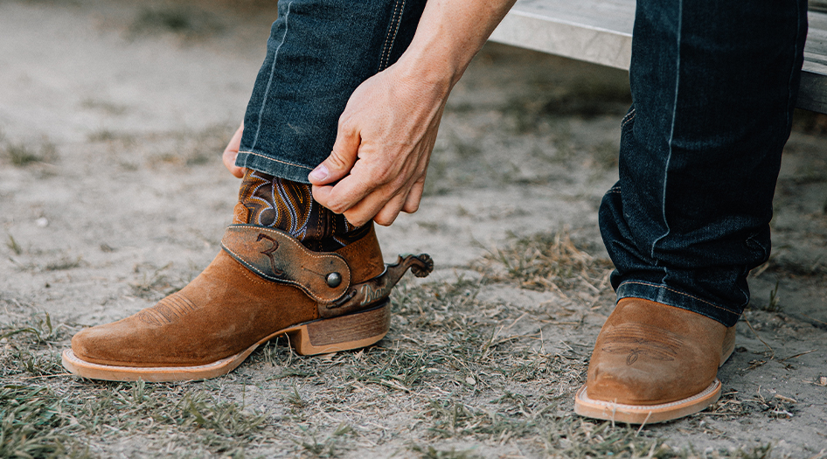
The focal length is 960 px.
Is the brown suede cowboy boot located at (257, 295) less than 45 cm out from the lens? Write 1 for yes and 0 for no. 0
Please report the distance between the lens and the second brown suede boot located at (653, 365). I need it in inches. 31.3 in
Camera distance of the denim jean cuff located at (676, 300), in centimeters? 83.6 cm
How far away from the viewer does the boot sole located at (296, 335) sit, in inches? 36.6 in
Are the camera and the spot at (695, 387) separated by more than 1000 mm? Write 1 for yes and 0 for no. 0
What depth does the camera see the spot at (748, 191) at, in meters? 0.809 m
